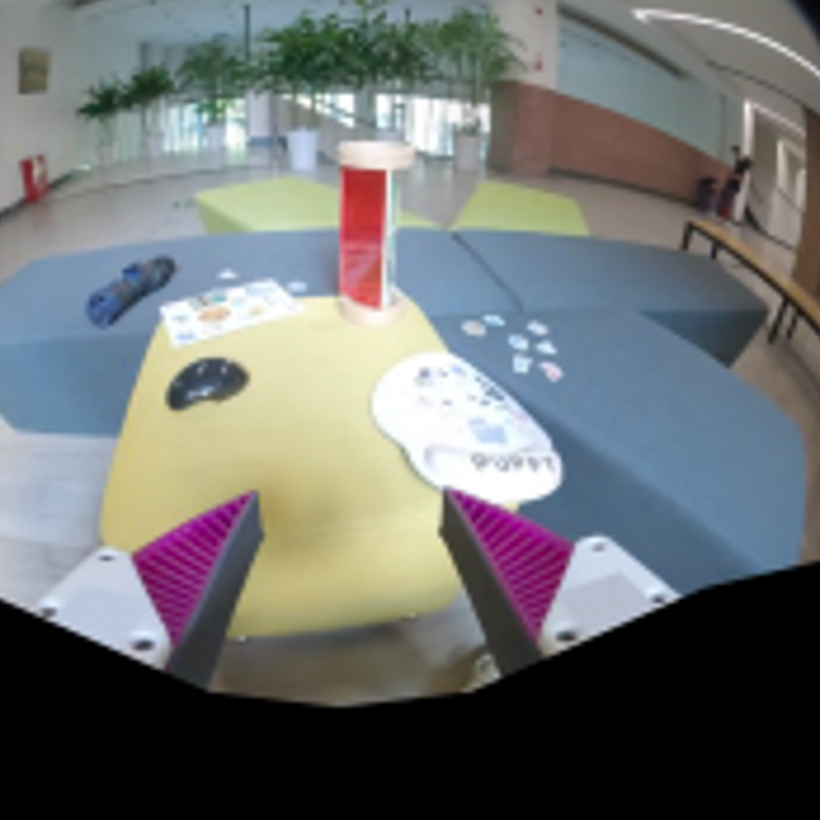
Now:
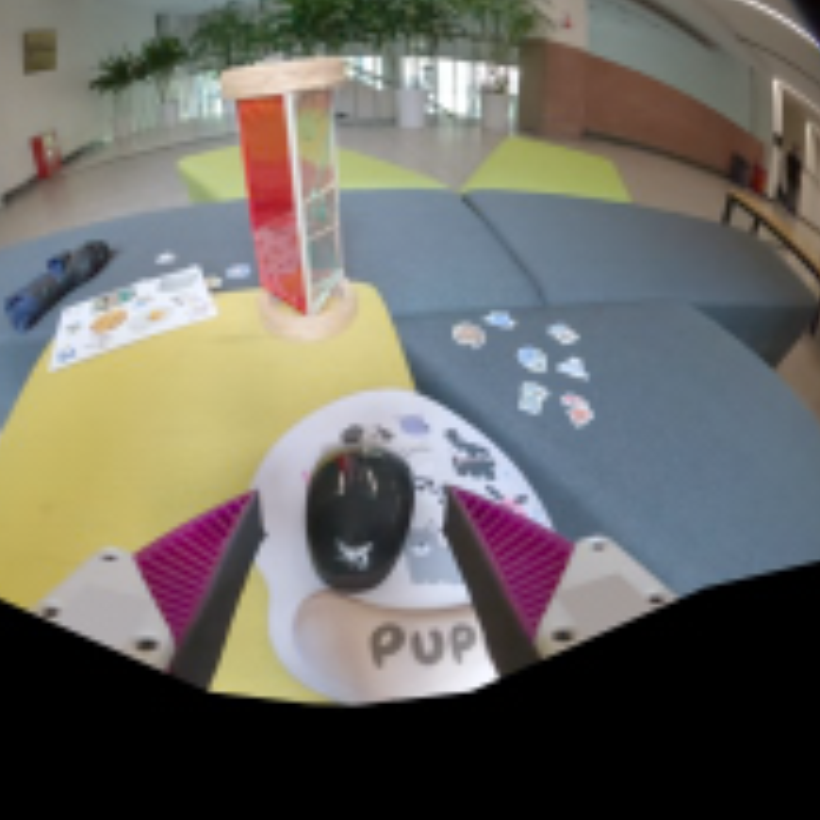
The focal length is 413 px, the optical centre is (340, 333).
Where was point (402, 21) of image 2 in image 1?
[384, 63]
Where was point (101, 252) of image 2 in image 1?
[166, 266]
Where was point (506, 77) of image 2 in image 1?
[478, 119]
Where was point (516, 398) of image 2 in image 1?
[510, 364]
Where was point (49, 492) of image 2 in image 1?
[212, 425]
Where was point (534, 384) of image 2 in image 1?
[521, 356]
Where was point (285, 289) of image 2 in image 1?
[362, 293]
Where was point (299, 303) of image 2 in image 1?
[375, 302]
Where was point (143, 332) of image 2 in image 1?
[250, 321]
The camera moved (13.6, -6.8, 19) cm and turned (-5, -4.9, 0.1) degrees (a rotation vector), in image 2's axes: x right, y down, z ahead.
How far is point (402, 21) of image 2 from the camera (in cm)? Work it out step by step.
Match in image 1: (384, 63)
Lens distortion: too large to triangulate
Depth ≈ 293.3 cm
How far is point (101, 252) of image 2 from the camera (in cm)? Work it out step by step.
Match in image 1: (166, 266)
Lens distortion: too large to triangulate
Depth ≈ 65.3 cm
